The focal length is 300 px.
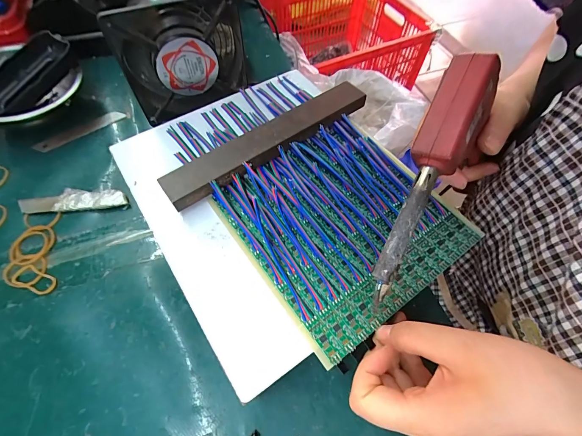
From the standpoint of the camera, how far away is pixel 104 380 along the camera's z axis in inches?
8.72

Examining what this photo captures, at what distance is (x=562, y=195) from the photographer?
20.2 centimetres

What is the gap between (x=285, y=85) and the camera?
0.33 meters

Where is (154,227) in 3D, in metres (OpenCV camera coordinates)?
(-0.110, 0.008, 0.244)

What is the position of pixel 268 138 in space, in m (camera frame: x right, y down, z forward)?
(-0.020, -0.071, 0.266)

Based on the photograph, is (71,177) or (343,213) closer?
(343,213)

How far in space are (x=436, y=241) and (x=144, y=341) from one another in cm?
24.3

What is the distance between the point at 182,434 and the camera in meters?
0.21

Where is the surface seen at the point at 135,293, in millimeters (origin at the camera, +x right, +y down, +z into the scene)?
(-129, 63, 251)

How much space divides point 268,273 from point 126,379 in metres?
0.13

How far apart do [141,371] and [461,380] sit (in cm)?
21.4

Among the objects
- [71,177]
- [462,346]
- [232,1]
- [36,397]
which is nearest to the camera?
[462,346]

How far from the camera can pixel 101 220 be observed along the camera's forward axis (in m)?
0.29

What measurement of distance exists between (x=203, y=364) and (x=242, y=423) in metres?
0.05

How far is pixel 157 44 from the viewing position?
281 millimetres

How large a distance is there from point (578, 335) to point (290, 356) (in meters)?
0.17

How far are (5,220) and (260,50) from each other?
0.36m

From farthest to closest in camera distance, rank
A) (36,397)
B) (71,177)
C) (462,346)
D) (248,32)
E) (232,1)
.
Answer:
(248,32)
(71,177)
(232,1)
(36,397)
(462,346)

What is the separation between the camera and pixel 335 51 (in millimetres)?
1508

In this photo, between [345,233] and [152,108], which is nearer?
[345,233]

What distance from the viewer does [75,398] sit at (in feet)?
0.70

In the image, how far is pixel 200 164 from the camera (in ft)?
0.82

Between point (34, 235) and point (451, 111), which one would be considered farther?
point (34, 235)
